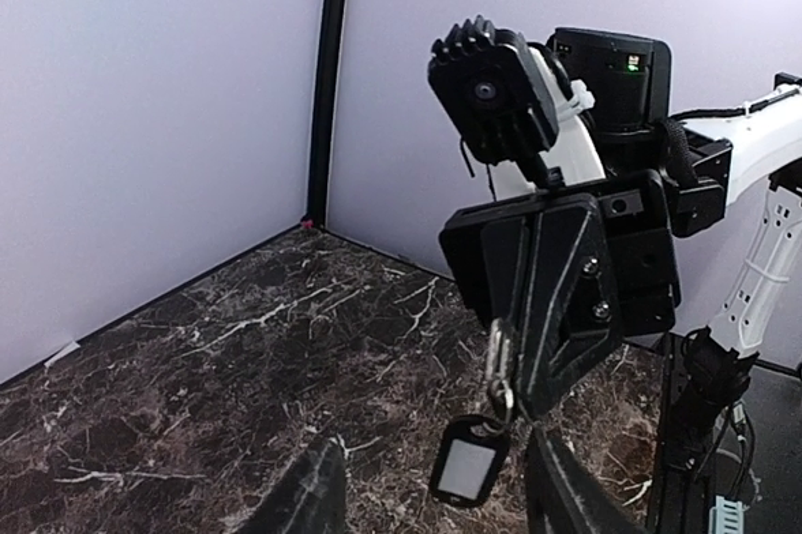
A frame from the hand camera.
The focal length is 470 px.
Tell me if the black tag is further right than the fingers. yes
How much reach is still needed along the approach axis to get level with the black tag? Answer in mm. 26 mm
